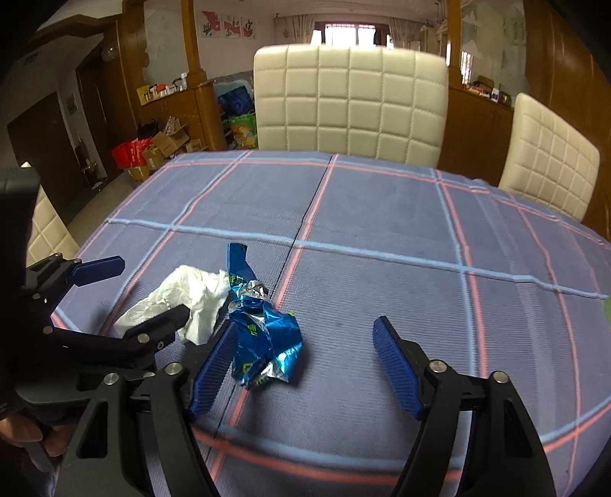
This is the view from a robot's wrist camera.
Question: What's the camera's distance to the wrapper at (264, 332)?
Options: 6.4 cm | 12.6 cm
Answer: 12.6 cm

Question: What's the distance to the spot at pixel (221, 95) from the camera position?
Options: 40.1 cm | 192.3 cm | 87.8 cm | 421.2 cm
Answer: 192.3 cm

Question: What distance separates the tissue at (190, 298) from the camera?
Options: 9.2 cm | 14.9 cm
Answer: 14.9 cm

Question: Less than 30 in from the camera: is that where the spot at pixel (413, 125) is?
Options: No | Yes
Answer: Yes

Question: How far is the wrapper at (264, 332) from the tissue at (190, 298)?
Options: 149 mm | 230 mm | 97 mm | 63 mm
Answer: 63 mm

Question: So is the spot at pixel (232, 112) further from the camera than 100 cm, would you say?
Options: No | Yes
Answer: Yes

